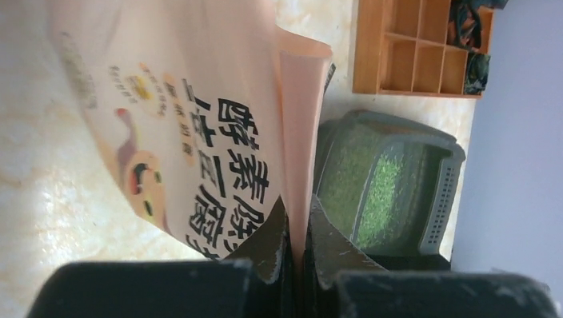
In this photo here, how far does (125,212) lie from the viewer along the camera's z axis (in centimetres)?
37.7

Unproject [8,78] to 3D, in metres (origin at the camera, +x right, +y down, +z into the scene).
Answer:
(-0.230, -0.068, 0.300)

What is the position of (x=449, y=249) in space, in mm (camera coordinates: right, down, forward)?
(428, 231, 853)

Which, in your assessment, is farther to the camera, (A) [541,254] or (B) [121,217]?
(A) [541,254]

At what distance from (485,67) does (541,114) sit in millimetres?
226

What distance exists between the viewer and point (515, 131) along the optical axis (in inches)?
30.83

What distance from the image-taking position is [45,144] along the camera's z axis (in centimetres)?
32.4

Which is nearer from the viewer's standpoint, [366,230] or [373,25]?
[373,25]

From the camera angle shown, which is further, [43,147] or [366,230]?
[366,230]

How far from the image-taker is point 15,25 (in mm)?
296

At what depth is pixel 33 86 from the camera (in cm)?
31.1

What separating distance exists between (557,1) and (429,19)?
379 mm

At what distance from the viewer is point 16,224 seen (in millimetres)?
323

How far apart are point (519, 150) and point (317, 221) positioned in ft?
2.841

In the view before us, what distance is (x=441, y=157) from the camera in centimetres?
60.6

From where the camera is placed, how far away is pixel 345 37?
0.511m

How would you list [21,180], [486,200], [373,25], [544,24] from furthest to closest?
[486,200] > [544,24] > [373,25] > [21,180]

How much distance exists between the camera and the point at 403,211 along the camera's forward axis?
0.681m

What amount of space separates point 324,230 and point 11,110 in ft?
1.065

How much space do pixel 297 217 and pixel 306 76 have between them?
41 mm

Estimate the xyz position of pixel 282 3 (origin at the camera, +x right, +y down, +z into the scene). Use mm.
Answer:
(2, -199, 439)

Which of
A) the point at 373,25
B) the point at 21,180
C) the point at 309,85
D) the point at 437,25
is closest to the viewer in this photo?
the point at 309,85

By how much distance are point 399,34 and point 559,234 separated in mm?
599
